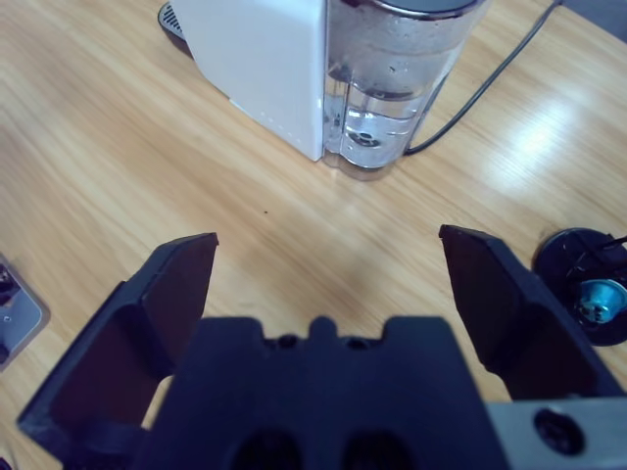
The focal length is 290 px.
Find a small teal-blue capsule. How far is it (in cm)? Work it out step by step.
Pixel: (600, 299)
Opposite edges: (600, 279), (600, 324)
Size in the image = 324 - 279 = 45 px
Actual size ≈ 3.6 cm
Depth = focal length × actual size / size in the image = 290 × 3.6 / 45 = 23.2 cm
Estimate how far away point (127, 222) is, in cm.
28.1
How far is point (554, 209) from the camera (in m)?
0.293
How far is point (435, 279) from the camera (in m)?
0.270
